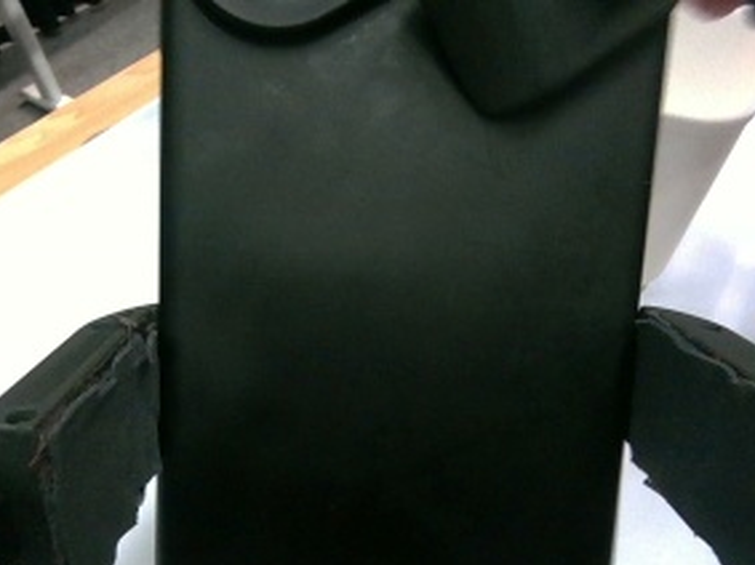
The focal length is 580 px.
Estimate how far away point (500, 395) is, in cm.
8.5
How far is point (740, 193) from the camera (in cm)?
31.3
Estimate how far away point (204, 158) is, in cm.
8.6
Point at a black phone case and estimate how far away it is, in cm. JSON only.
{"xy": [401, 235], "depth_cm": 8.4}
